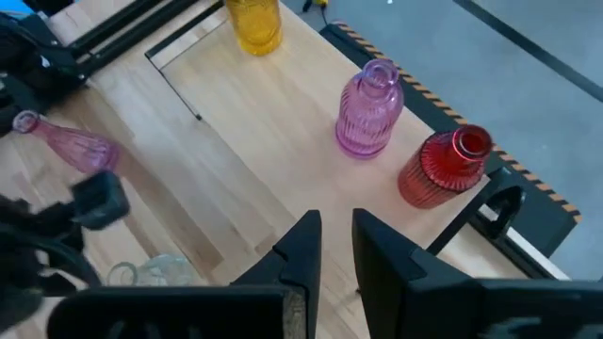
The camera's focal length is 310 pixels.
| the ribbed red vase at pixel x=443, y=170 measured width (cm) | 5.5 |
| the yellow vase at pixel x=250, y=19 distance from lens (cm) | 35.6 |
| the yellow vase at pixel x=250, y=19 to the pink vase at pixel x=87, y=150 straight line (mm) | 344 |
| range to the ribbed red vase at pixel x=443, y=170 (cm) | 25.8 |
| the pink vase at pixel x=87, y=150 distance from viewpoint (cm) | 48.2 |
